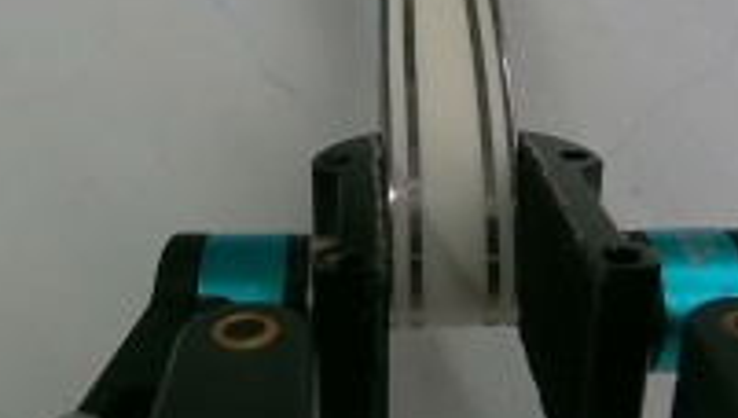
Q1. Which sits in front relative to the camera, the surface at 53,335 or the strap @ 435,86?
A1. the strap @ 435,86

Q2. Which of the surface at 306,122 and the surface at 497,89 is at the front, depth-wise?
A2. the surface at 497,89

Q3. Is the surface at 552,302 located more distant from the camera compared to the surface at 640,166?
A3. nope

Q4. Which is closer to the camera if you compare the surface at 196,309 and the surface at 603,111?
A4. the surface at 196,309

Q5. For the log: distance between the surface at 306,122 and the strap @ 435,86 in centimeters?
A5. 5 centimetres

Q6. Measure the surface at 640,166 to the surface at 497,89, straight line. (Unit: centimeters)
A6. 5 centimetres

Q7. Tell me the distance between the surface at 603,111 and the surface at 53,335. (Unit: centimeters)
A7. 10 centimetres

